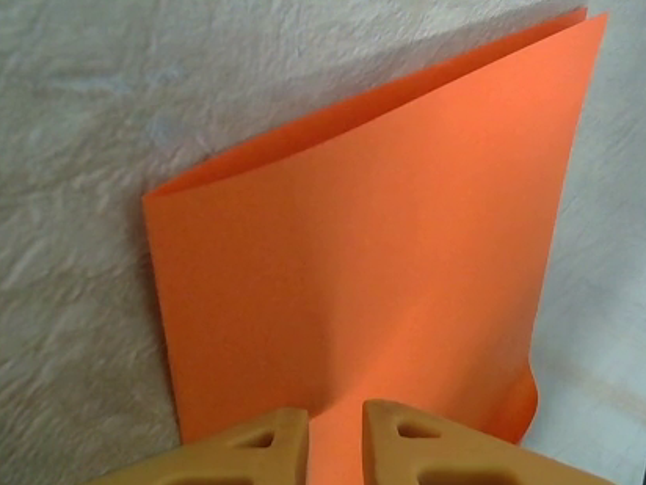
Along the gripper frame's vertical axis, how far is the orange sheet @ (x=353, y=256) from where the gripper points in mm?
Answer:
Up: 27mm
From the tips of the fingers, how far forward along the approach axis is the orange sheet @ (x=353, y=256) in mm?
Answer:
Around 6mm
